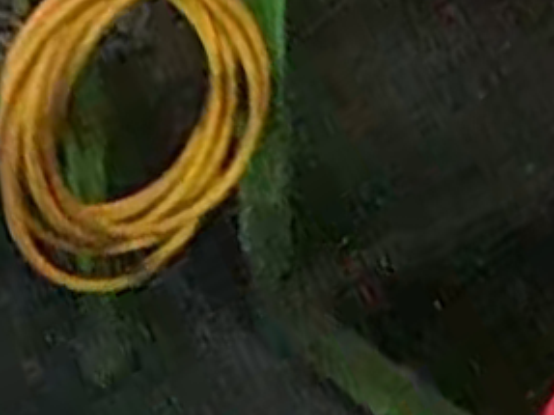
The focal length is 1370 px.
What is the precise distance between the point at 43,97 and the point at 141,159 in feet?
0.68

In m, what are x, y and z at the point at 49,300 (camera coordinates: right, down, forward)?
(-0.291, 0.119, 1.738)

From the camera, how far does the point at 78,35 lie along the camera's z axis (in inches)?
58.33

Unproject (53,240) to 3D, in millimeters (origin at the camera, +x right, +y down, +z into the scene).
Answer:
(-265, 39, 1609)

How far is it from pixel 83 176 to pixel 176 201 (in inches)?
5.03

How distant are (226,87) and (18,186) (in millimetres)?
303

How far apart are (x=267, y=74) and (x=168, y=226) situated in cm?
25.0

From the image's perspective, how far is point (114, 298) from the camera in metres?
1.75

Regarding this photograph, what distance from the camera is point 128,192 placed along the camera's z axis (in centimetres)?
167.0

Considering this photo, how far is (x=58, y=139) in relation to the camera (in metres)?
1.53

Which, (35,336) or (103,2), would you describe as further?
(35,336)

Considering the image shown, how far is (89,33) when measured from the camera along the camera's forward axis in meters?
1.49

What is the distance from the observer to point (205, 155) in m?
1.68

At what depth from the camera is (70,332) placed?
5.790 feet

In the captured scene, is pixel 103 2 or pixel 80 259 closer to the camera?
pixel 103 2

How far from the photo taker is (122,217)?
1647 mm

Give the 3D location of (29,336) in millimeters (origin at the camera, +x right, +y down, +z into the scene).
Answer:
(-314, 165, 1729)

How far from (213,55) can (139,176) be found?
174 mm

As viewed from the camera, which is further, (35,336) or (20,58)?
(35,336)

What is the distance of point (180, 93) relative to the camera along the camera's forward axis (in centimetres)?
164.4

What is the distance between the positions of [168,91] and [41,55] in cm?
20.3
